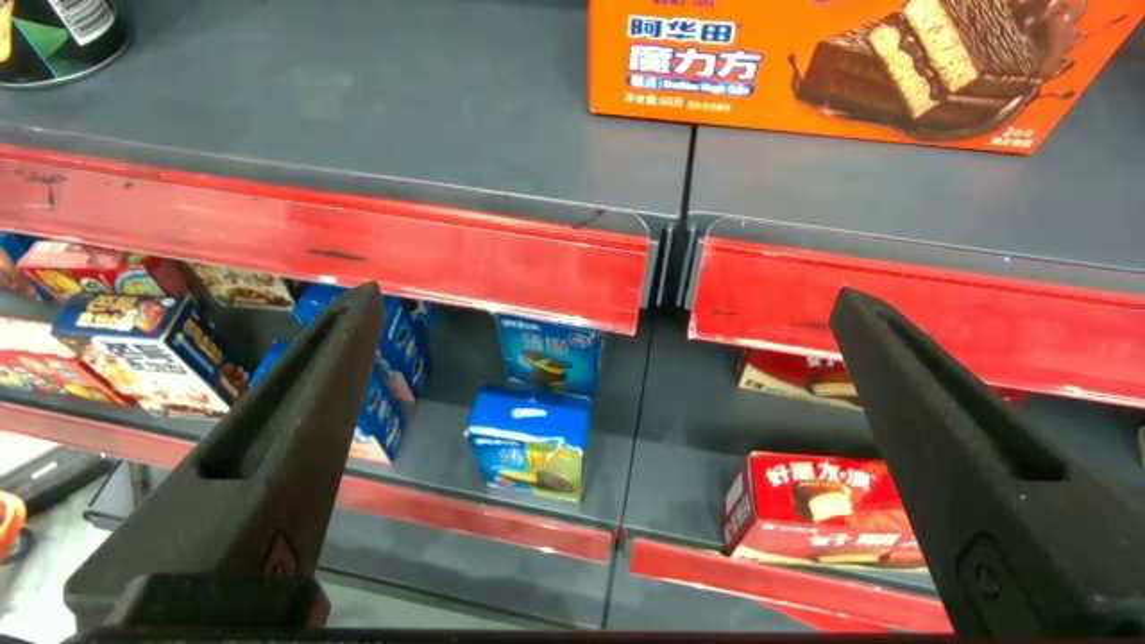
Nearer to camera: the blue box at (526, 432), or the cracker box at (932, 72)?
the cracker box
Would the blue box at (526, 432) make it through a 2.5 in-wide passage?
no
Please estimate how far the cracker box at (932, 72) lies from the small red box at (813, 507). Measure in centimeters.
34.5 cm
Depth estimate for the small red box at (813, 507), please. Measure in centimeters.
45.2 cm
